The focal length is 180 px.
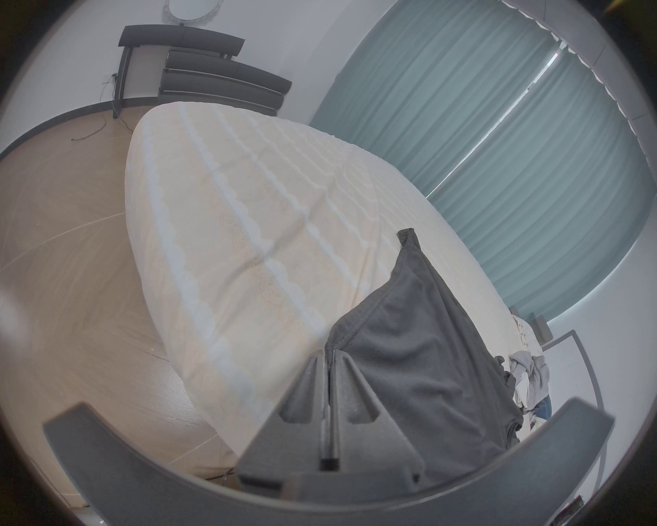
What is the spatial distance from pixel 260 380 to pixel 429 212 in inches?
38.95

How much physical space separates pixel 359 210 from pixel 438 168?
147.1 cm

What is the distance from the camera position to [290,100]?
57.74 inches

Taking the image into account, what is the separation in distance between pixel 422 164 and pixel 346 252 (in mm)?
1609

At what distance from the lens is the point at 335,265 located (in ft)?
0.669

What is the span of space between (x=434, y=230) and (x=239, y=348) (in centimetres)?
71.5

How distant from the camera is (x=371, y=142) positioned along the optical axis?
1522mm

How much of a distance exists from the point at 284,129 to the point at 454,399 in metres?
0.628

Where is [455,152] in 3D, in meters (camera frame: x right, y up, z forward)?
(1.057, 0.911, 1.121)

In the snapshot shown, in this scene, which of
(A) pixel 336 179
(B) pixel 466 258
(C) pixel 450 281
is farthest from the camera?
(B) pixel 466 258

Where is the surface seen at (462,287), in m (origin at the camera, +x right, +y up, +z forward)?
(0.391, -0.070, 0.439)

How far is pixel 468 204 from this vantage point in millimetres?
1204

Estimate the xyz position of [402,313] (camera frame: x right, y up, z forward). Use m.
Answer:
(0.087, -0.059, 0.195)

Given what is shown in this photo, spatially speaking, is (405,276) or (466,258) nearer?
(405,276)

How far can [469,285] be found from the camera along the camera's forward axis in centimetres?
50.6

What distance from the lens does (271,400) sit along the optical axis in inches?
3.82

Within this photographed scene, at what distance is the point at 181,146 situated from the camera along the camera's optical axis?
175mm

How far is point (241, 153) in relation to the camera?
0.232 metres

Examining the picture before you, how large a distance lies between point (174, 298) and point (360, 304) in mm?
164

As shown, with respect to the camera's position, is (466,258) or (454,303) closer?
(454,303)

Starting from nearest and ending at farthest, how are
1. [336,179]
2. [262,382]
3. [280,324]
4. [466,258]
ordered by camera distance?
1. [262,382]
2. [280,324]
3. [336,179]
4. [466,258]

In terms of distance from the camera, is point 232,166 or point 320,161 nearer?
point 232,166

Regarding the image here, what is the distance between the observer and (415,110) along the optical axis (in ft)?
3.823
